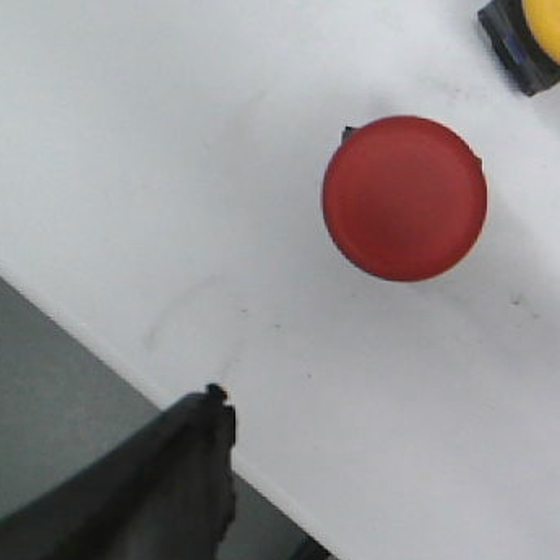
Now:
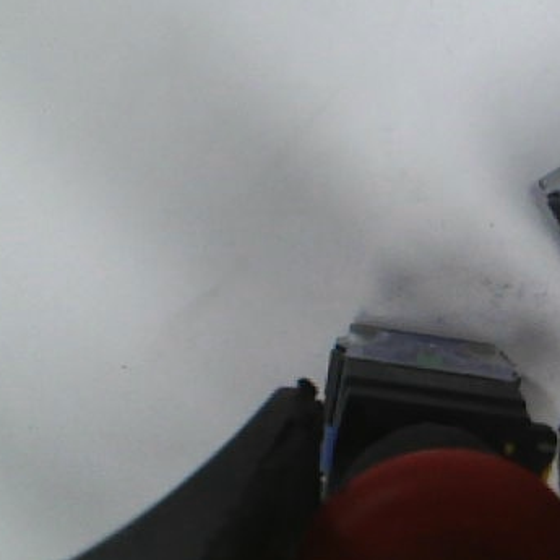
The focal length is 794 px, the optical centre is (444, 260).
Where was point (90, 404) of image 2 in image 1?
[184, 172]
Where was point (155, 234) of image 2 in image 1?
[225, 55]
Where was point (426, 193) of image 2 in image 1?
[402, 26]
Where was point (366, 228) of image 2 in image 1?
[363, 50]
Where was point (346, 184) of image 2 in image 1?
[349, 19]
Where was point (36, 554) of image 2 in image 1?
[149, 276]
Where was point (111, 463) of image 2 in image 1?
[198, 213]
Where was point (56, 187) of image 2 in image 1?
[161, 23]
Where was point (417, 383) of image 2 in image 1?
hidden
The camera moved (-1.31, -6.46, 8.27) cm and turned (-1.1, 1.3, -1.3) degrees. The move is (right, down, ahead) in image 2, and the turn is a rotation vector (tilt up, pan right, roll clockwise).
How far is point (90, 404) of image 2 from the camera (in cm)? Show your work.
Match in image 1: (184, 172)
Lens distortion: small
With the camera's turn undone = (184, 172) rotated by (1.1, -1.3, 1.3) degrees = (166, 150)
Parallax in y = 150 − 404 = -254 px
Pixels from centre = 150 − 260 = -110 px
Depth = (focal length × move down − pixels from centre × move ahead) / parallax = (794 × (-6.46) − (-110) × 8.27) / (-254) = (-5129.24 − (-909.7)) / (-254) = -4219.54 / (-254) = 16.6 cm
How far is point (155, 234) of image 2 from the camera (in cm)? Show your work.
Match in image 1: (225, 55)
Lens distortion: small
With the camera's turn undone = (225, 55) rotated by (1.1, -1.3, 1.3) degrees = (209, 32)
Parallax in y = 32 − 234 = -202 px
Pixels from centre = 32 − 260 = -228 px
Depth = (focal length × move down − pixels from centre × move ahead) / parallax = (794 × (-6.46) − (-228) × 8.27) / (-202) = (-5129.24 − (-1885.56)) / (-202) = -3243.68 / (-202) = 16.1 cm
